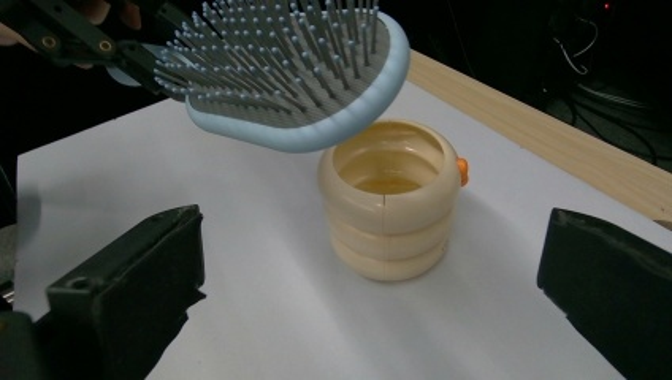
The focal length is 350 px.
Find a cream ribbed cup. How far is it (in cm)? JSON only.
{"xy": [389, 209], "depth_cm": 21.6}
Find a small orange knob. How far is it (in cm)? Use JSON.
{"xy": [462, 168], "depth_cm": 23.7}
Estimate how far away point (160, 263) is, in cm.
6.9
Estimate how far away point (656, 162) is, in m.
1.204
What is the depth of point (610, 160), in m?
0.371
